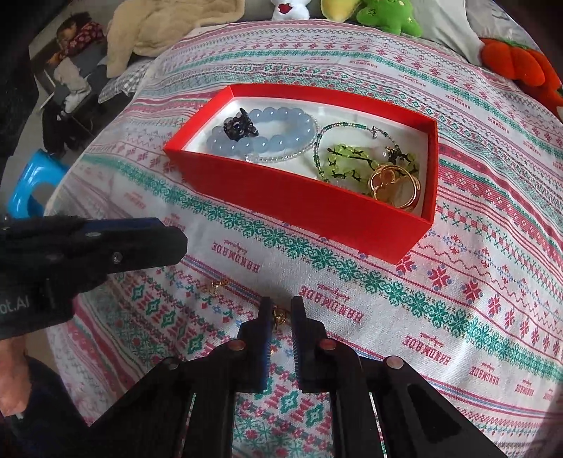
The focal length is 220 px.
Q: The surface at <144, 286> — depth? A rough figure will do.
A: 0.15 m
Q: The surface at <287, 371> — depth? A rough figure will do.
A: 0.12 m
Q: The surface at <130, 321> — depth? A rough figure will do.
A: 0.13 m
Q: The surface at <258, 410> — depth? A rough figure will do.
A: 0.10 m
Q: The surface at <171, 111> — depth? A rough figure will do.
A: 0.22 m
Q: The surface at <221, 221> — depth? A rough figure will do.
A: 0.16 m
